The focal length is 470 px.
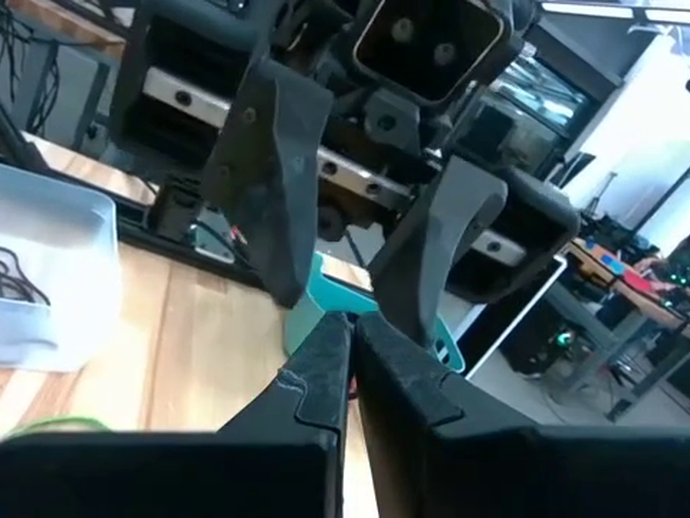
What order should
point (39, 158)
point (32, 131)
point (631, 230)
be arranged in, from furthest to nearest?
1. point (631, 230)
2. point (32, 131)
3. point (39, 158)

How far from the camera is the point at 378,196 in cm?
19.2

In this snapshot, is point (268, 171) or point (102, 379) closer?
point (268, 171)

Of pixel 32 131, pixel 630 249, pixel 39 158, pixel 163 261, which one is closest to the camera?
pixel 39 158

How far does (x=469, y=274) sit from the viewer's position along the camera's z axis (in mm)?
226

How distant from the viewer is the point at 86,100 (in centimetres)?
231.1

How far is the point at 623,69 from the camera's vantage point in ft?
13.921

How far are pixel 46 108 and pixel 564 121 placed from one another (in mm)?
4279

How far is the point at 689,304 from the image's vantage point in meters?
2.931

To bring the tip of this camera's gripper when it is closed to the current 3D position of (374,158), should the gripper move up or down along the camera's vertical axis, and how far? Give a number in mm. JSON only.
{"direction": "up", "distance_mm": 57}

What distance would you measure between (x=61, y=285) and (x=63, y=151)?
28.5 centimetres

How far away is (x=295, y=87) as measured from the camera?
0.148 m

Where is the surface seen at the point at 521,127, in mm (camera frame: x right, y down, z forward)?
(1647, -1238, 4489)

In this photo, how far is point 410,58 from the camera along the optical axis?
0.590 ft

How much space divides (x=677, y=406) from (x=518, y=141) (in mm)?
2574

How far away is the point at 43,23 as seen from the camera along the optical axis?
123.0 cm

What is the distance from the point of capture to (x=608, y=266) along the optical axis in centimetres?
311.6

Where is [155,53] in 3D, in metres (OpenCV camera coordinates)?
(-0.066, -0.072, 0.158)

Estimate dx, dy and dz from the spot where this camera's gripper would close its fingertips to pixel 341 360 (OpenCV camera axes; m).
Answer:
(-0.004, 0.000, -0.030)

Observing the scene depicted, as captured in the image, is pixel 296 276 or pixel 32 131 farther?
pixel 32 131

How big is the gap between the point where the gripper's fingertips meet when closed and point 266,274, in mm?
36

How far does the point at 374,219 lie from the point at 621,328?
324.5 cm

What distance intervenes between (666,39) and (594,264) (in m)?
2.322

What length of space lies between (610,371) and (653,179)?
64.91 inches

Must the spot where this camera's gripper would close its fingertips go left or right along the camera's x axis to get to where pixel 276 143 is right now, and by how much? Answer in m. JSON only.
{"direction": "left", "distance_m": 0.024}

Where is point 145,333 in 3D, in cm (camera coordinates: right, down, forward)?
(-18.4, 6.8, 42.1)

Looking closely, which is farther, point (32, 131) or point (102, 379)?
point (32, 131)
